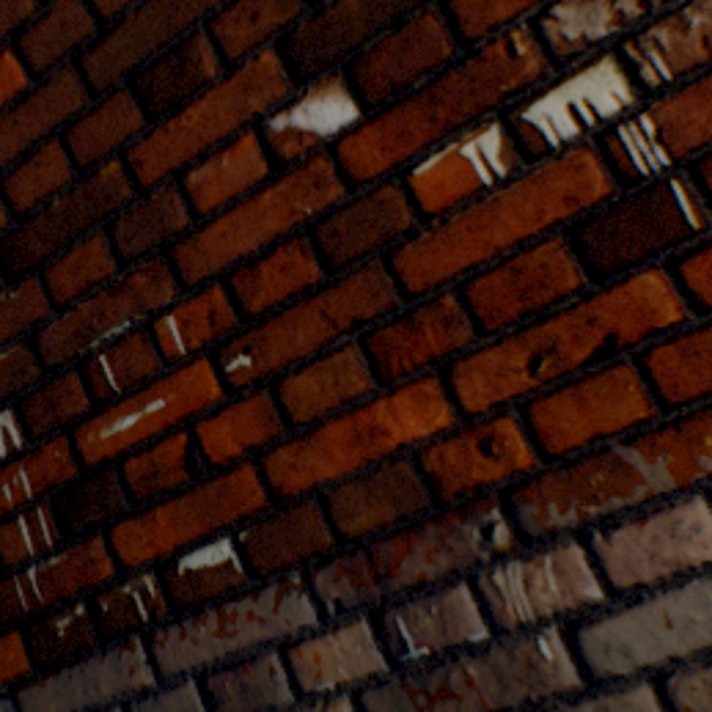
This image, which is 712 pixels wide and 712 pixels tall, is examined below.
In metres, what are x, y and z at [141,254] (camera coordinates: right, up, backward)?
(-0.36, 0.17, -1.43)

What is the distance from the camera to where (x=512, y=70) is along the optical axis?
127 centimetres

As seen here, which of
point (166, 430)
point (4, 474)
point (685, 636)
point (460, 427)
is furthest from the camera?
point (4, 474)

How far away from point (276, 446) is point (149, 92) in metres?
0.62

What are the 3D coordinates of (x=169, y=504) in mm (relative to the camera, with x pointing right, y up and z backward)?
(-313, -245, -1411)

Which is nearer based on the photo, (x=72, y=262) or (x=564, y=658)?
(x=564, y=658)

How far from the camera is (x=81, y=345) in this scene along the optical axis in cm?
147

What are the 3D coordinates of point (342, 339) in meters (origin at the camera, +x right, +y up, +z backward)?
(-0.03, 0.02, -1.33)

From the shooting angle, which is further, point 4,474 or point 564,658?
point 4,474

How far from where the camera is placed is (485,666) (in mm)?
1244

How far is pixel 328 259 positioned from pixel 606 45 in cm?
46

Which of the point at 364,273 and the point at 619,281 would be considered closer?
the point at 619,281

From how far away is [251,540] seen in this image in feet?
4.47

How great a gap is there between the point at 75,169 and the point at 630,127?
86 cm

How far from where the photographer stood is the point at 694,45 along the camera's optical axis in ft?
3.97

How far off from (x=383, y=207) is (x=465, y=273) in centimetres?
16

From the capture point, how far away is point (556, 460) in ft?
4.05

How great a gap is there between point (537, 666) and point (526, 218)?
60 centimetres

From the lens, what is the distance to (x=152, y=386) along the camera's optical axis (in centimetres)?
143

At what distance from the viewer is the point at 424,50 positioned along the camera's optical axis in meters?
1.30

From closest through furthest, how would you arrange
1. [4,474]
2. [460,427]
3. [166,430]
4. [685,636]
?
[685,636] → [460,427] → [166,430] → [4,474]

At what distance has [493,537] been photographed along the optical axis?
125cm

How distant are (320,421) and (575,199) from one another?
465 mm
